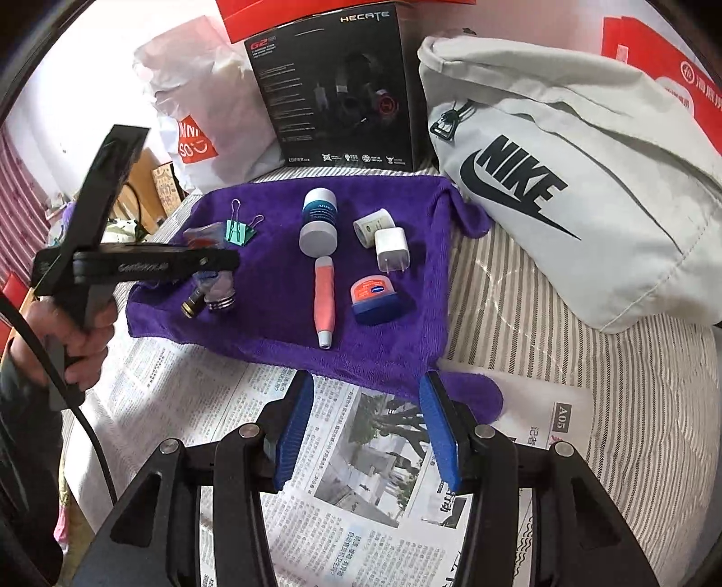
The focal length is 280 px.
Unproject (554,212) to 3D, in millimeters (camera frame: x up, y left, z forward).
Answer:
(71, -142, 166)

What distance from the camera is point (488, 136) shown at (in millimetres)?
203

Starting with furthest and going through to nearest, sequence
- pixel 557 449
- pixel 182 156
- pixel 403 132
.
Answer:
pixel 182 156
pixel 403 132
pixel 557 449

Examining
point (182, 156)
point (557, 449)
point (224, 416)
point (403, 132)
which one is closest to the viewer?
point (557, 449)

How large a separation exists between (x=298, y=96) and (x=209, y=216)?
0.683ft

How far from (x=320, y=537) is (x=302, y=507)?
0.082 feet

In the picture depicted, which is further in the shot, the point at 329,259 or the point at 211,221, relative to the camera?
the point at 211,221

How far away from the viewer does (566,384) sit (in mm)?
166

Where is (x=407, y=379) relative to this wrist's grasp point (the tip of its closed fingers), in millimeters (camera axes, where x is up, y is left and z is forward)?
(-5, -22, 27)

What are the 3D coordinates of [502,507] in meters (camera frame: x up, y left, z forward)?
(-0.047, -0.032, 0.047)

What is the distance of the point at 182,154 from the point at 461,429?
0.492 meters

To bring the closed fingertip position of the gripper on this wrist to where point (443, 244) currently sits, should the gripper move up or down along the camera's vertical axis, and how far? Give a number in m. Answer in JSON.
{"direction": "up", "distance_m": 0.086}

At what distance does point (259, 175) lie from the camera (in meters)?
0.399

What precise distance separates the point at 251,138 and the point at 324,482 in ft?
1.442

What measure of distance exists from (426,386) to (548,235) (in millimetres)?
167

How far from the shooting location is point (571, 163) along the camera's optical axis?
140 mm

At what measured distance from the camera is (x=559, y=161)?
0.485 ft

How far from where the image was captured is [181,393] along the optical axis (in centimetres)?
21.2

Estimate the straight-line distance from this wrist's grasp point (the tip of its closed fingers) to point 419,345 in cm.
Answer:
4.8

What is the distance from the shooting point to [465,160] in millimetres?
240

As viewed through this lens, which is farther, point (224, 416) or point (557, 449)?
point (224, 416)

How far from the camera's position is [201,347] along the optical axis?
237 mm

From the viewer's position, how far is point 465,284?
231 millimetres

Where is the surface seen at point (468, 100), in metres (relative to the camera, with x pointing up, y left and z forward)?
(0.217, -0.106, 0.218)

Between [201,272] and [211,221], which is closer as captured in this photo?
[201,272]

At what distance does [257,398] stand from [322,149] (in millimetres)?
338

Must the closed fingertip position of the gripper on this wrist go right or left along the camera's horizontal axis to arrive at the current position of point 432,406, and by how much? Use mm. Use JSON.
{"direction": "right", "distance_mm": 23}
